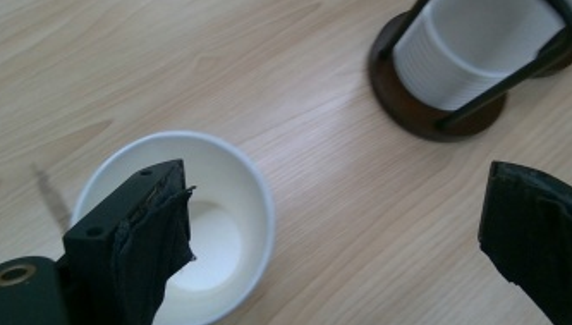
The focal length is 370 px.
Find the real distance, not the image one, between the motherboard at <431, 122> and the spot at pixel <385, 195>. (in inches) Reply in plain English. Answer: I'd need a view that shows the motherboard, and this one doesn't.
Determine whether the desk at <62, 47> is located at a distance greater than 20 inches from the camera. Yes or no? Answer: No
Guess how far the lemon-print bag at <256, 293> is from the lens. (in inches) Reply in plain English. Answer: I can't see the lemon-print bag here.
